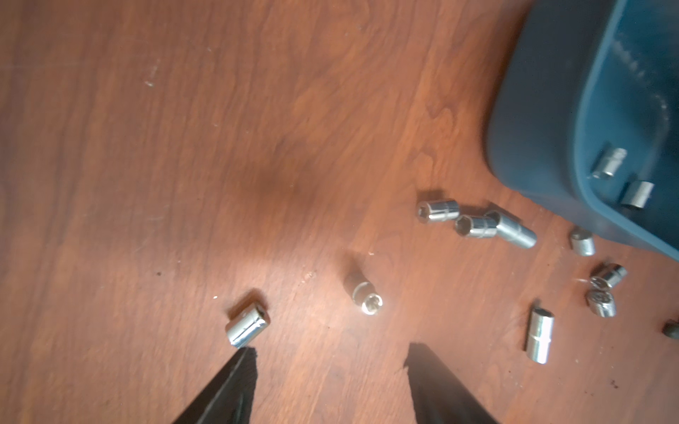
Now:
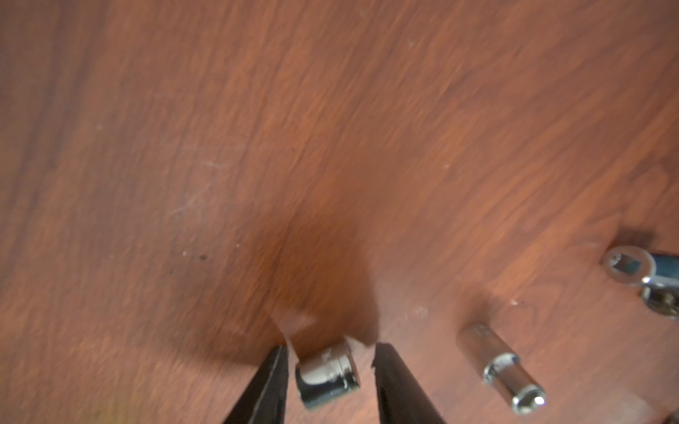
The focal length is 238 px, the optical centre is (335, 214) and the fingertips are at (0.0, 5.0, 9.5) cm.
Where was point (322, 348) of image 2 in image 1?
[242, 309]
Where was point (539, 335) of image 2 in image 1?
[400, 271]
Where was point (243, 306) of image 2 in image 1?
[192, 298]
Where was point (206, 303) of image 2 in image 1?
[167, 303]
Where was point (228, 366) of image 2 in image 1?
[192, 343]
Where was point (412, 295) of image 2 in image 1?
[301, 266]
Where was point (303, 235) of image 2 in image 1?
[218, 244]
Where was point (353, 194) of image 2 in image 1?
[241, 214]
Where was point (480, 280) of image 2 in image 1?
[342, 244]
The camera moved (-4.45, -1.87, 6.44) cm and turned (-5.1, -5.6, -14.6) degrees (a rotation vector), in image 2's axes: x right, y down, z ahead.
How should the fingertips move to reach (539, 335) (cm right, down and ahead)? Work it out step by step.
Match in image 1: (400, 271)
Lens distortion: small
Corrected for the turn = (400, 271) rotated by (5.1, 5.6, 14.6) degrees = (410, 268)
Disparity in x = 410 − 539 = -129 px
Pixels from centre = 410 − 335 = 75 px
Depth = (focal length × move right − pixels from centre × move ahead) / disparity = (238 × (-4.45) − 75 × 6.44) / (-129) = (-1059.1 − 483) / (-129) = -1542.1 / (-129) = 12.0 cm
Right of the camera ≈ 10.3 cm
Down from the camera ≈ 5.7 cm
From the fingertips = (right, down, depth) − fingertips = (10.3, 5.7, 12.0) − (0.0, 5.0, 9.5) = (10.3, 0.7, 2.5) cm
Between the fingers? no
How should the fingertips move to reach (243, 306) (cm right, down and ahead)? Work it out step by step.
Match in image 1: (192, 298)
Lens distortion: small
Corrected for the turn = (192, 298) rotated by (5.1, 5.6, 14.6) degrees = (212, 239)
Disparity in y = 239 − 306 = -67 px
Pixels from centre = 239 − 214 = 25 px
Depth = (focal length × move down − pixels from centre × move ahead) / disparity = (238 × (-1.87) − 25 × 6.44) / (-67) = (-445.06 − 161) / (-67) = -606.06 / (-67) = 9.0 cm
Right of the camera ≈ -3.5 cm
Down from the camera ≈ 3.3 cm
From the fingertips = (right, down, depth) − fingertips = (-3.5, 3.3, 9.0) − (0.0, 5.0, 9.5) = (-3.5, -1.7, -0.5) cm
Between the fingers? no
